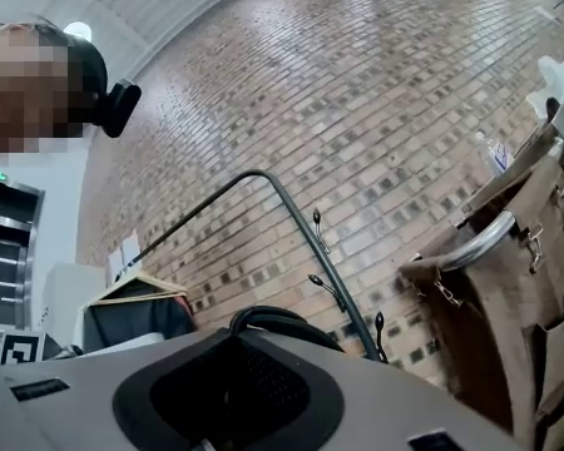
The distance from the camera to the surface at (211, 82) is 120.8 cm.
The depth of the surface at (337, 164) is 74.9 cm.
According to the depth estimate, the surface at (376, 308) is 59.4 cm from the camera.
